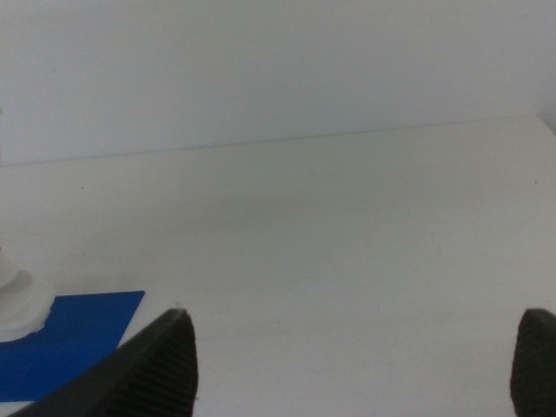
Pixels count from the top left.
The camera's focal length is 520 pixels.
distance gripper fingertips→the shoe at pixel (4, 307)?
approx. 0.309 m
